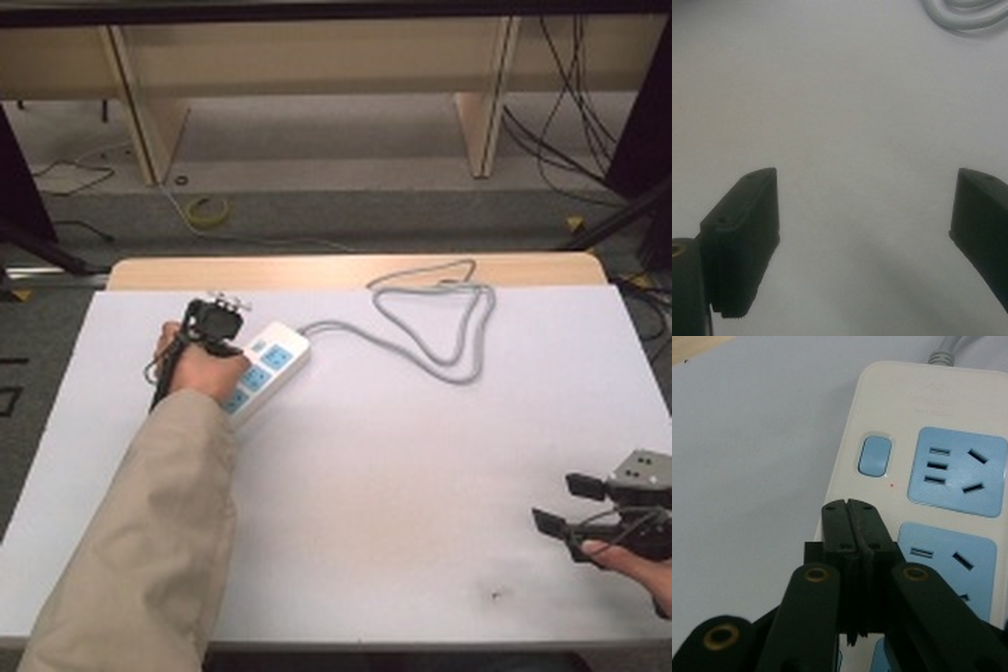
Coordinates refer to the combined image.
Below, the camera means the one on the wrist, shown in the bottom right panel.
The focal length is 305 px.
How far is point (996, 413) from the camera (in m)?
0.12
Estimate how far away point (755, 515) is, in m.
0.16
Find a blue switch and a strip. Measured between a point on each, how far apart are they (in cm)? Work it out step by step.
Blue switch: at (875, 455), depth ~ 12.6 cm
Strip: at (945, 441), depth ~ 12.2 cm
Offset in the image plane ~ 2.8 cm
Depth offset = 12.6 - 12.2 = 0.4 cm
Total distance = sqrt(offset in the image plane**2 + depth offset**2) = sqrt(2.8**2 + 0.4**2) = 2.8 cm
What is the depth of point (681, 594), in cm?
15.1
